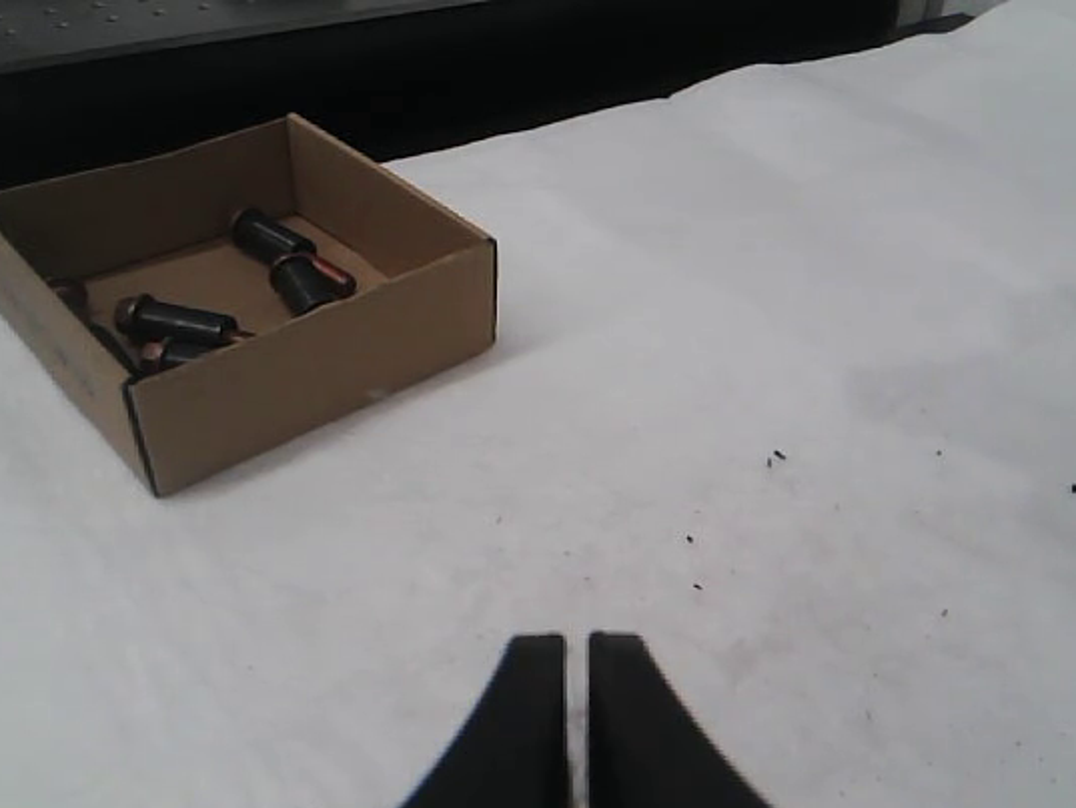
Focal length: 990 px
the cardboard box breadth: 16 centimetres
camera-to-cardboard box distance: 43 centimetres
